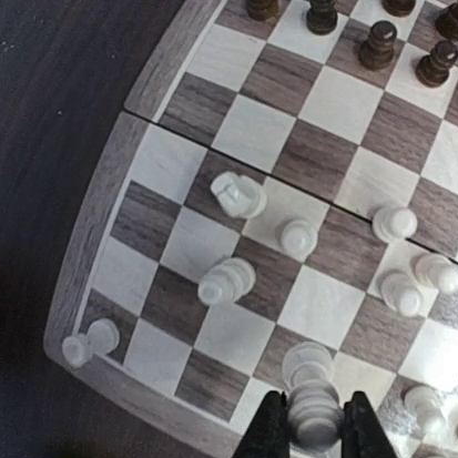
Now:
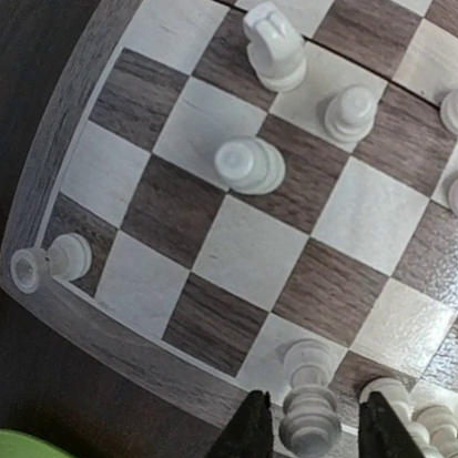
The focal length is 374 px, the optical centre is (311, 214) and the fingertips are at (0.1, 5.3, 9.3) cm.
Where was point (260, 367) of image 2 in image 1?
[246, 415]
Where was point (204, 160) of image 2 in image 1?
[197, 269]
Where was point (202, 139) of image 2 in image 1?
[194, 254]
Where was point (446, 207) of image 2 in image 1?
[379, 298]
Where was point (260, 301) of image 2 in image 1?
[243, 369]
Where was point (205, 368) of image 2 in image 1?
[206, 416]
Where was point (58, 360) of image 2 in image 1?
[91, 409]
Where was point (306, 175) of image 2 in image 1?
[271, 280]
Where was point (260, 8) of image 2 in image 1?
[221, 179]
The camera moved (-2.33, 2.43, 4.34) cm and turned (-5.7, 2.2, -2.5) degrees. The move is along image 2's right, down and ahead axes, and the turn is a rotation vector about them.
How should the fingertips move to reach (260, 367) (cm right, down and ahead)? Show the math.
In image 1: (246, 415)
Lens distortion: too large to triangulate
Depth ≈ 12.6 cm
Right of the camera ≈ -1.9 cm
Down from the camera ≈ 5.5 cm
Offset = (right, down, depth) − fingertips = (-1.9, 5.5, 12.6) − (0.1, 5.3, 9.3) = (-2.0, 0.2, 3.3) cm
Between the fingers? no
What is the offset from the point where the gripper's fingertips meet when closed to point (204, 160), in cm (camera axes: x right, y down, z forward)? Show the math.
In image 1: (197, 269)
Lens distortion: small
With the camera's turn undone = (197, 269) rotated by (5.7, -2.2, 2.5) degrees = (181, 227)
Shift in y = 227 − 160 = 67 px
Pixels from centre = 227 − 214 = 13 px
Depth = (focal length × move down − pixels from centre × move ahead) / shift = (374 × 2.43 − 13 × 4.34) / 67 = (908.82 − 56.42) / 67 = 852.4 / 67 = 12.7 cm
Right of the camera ≈ -3.8 cm
Down from the camera ≈ -1.9 cm
Offset = (right, down, depth) − fingertips = (-3.8, -1.9, 12.7) − (0.1, 5.3, 9.3) = (-3.9, -7.2, 3.4) cm
Between the fingers? no
